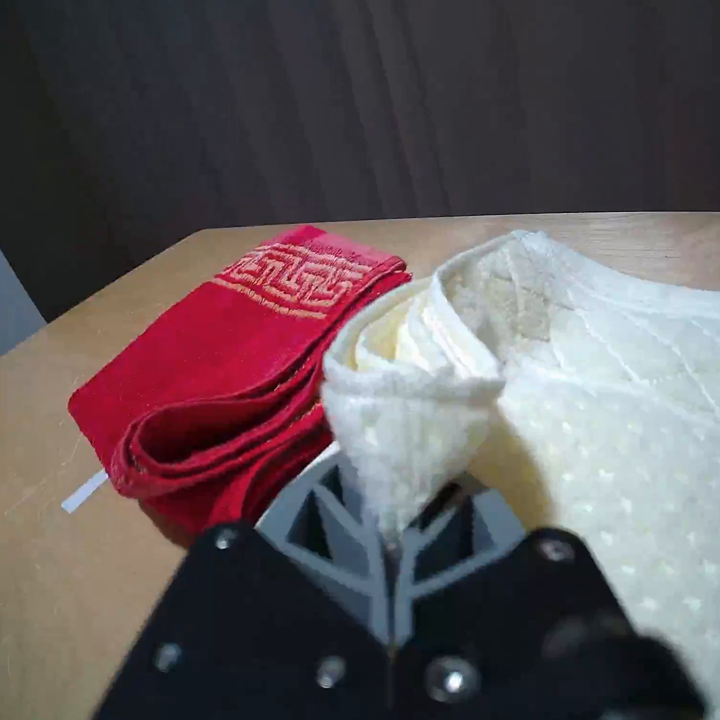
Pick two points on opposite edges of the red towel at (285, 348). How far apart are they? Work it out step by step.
Actual size ≈ 18.1 cm
Endpoints: (121, 494), (391, 255)
Apparent size = √((391 - 121)² + (494 - 255)²) = 361 px
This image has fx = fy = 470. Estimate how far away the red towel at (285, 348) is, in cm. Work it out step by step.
Depth = focal length · actual size / apparent size = 470 · 18.1 / 361 = 23.6 cm
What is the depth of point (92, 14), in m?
1.331
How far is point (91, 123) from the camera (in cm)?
165.9
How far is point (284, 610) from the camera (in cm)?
6.2
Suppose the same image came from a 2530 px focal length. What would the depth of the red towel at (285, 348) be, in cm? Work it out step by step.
Depth = focal length · actual size / apparent size = 2530 · 18.1 / 361 = 126.9 cm
